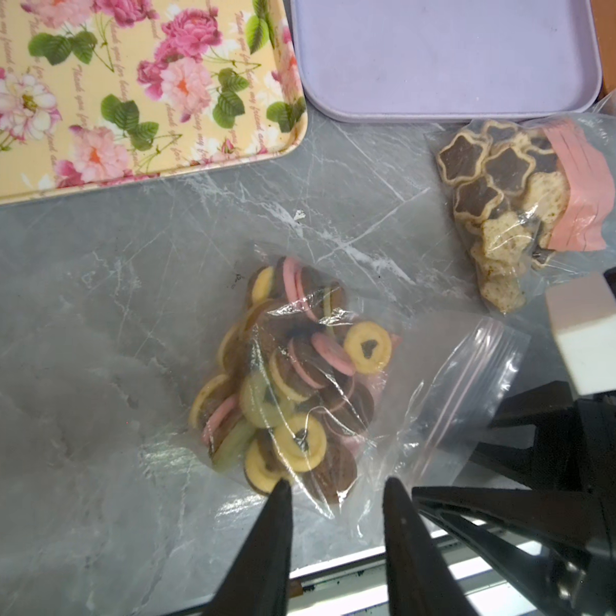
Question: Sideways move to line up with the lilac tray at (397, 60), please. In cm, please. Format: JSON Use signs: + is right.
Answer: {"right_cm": 4.0}

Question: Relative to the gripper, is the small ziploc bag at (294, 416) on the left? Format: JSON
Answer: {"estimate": true}

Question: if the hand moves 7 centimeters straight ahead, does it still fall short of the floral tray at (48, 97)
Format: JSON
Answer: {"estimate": true}

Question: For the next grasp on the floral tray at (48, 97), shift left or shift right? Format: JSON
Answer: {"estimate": "left"}

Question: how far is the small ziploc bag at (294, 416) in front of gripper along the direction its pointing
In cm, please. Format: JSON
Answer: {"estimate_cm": 6.7}

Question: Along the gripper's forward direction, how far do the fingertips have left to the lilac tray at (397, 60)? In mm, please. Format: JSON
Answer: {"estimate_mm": 220}

